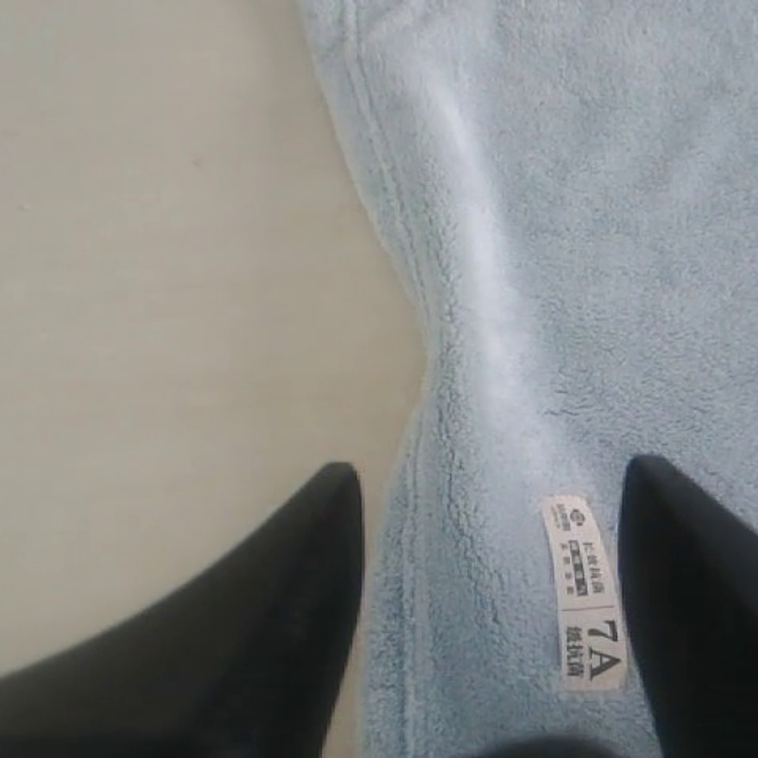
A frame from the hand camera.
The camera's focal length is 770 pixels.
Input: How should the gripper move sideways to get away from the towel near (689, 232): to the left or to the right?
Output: left
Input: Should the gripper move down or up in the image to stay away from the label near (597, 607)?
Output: up
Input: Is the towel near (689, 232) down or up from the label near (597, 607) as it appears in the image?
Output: up
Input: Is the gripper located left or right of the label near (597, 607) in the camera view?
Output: left
